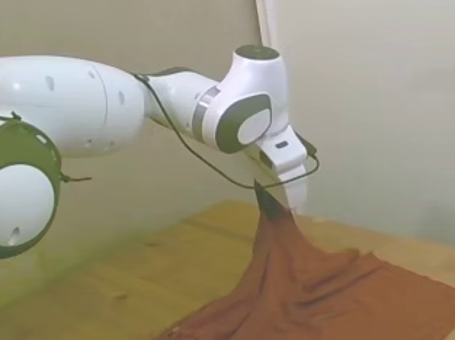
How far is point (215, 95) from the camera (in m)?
0.815
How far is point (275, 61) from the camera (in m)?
0.854
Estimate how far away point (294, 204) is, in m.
0.933
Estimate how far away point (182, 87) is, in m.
0.840
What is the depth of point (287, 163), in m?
0.897
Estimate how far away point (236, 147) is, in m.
0.823
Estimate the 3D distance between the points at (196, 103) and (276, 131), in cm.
14.9
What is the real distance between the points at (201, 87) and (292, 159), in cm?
18.3
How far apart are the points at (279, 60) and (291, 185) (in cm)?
20.0
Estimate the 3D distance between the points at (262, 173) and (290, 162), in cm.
9.1
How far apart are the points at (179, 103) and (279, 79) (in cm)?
15.4
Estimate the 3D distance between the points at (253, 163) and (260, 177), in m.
0.028
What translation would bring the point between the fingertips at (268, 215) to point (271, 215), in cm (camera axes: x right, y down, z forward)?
0.6, -0.1, -0.9
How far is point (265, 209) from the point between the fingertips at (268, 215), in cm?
3.1
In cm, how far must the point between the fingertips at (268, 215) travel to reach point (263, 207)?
3.3
